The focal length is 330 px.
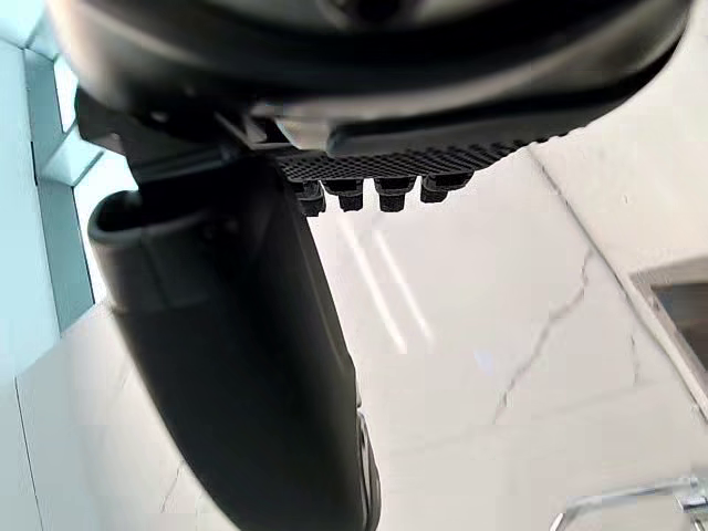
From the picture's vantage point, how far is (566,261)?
61.3 cm

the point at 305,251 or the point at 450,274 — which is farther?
the point at 450,274

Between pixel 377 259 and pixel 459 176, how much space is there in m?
0.69

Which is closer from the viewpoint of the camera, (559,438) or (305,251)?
(305,251)

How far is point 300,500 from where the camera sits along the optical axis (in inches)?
2.59

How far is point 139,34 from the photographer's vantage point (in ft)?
0.14

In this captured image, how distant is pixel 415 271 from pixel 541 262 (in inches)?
9.76

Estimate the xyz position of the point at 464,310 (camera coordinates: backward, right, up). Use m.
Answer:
(-0.692, 0.216, -0.083)

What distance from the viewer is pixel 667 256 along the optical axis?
379mm

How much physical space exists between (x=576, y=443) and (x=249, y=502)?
70.0 cm

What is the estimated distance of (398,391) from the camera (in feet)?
2.44

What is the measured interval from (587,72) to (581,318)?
2.184 feet

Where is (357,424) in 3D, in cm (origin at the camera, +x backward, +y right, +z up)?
(-7.9, 0.0, -3.6)

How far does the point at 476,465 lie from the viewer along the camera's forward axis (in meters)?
0.66

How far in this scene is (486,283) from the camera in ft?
2.22

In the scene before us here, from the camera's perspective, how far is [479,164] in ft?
0.27

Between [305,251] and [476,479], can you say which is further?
[476,479]

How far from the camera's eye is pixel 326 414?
0.218ft

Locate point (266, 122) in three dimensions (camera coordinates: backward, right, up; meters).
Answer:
(-0.054, -0.015, 0.024)

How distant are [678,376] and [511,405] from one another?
259 millimetres

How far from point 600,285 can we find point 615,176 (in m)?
0.27
